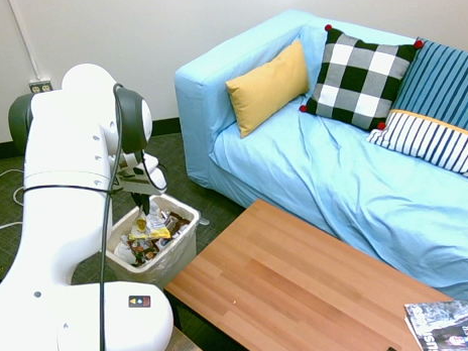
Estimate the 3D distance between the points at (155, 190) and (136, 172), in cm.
7.5
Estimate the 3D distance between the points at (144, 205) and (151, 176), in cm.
14.5
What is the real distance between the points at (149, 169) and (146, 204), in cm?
16.3
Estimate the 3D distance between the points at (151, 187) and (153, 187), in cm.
0.8
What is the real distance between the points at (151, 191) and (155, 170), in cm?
6.5
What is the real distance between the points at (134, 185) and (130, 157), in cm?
18.9
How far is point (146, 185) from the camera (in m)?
1.15
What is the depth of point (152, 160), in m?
1.12
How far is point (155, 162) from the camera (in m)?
1.12
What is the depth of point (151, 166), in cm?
110.6
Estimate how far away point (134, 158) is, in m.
1.00
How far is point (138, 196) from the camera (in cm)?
121.0
